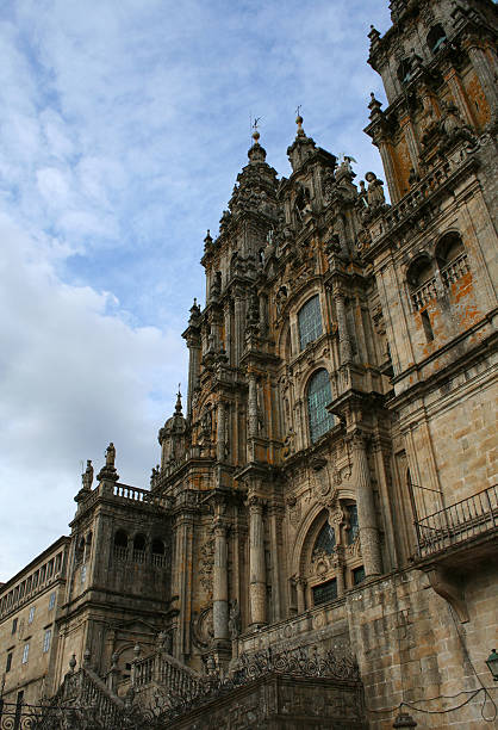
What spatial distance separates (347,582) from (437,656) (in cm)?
1026

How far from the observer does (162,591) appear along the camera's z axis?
30.3 metres

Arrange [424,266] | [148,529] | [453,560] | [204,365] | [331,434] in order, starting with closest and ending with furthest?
[453,560] → [424,266] → [331,434] → [148,529] → [204,365]

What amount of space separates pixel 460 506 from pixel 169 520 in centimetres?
2066

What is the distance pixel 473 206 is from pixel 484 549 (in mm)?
8461

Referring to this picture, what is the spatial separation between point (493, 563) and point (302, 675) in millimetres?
4650

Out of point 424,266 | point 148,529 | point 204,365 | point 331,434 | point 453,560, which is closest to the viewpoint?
point 453,560

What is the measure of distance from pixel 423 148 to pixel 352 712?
724 inches

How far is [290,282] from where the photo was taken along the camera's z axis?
32.4 m

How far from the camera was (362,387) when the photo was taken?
80.6 ft

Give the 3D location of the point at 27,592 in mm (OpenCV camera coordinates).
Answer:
(-12059, 12384, 36531)

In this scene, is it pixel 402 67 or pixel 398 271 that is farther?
pixel 402 67

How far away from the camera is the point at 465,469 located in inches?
559

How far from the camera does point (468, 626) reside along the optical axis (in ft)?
41.6

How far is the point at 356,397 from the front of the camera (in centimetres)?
2355

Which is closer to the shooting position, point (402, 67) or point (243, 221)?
point (402, 67)

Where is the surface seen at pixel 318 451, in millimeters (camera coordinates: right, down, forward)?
(2744, 3401, 26359)

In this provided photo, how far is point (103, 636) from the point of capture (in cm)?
2772

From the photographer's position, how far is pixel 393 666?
13906 millimetres

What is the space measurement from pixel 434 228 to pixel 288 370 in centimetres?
1404

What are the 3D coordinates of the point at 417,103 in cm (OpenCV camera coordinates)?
(630, -977, 2502)

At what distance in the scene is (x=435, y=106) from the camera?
24.2 meters

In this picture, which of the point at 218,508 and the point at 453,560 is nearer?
the point at 453,560
